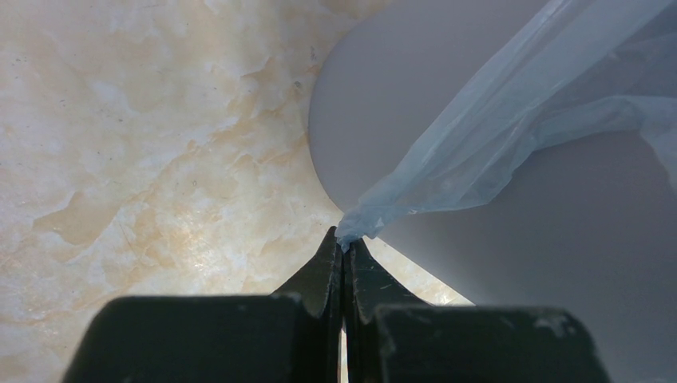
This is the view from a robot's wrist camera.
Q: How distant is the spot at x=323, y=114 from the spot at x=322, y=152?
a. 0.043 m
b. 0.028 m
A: b
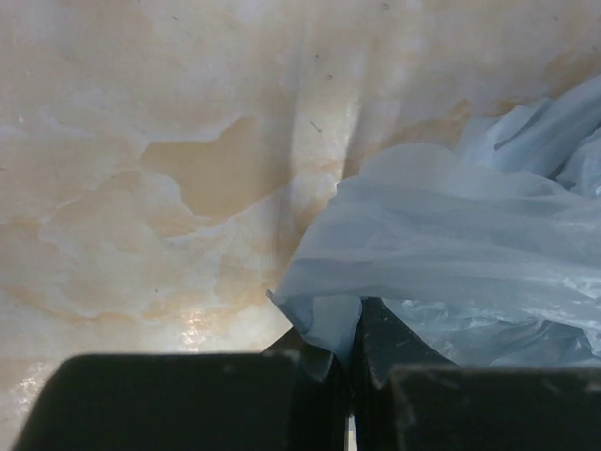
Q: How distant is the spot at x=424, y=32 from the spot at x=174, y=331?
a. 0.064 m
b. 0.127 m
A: b
